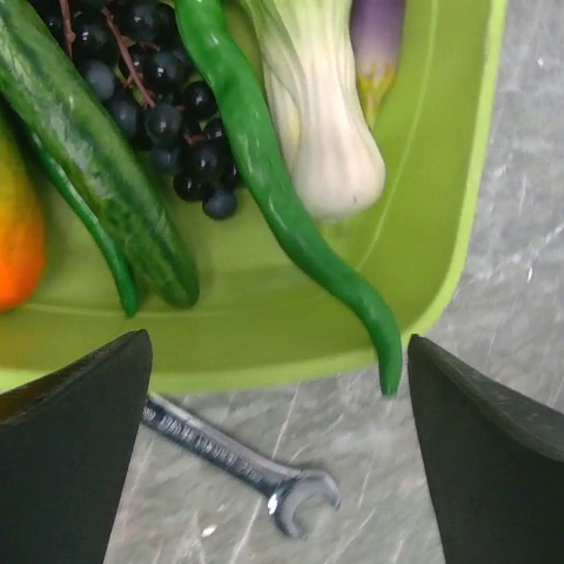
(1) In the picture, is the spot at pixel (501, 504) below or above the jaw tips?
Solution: Below
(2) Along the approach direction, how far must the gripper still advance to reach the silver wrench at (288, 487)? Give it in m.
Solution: 0.023 m
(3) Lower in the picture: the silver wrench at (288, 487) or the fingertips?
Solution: The silver wrench at (288, 487)
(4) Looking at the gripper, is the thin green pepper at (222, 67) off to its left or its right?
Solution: Left
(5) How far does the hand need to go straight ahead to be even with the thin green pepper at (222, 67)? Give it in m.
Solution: 0.141 m
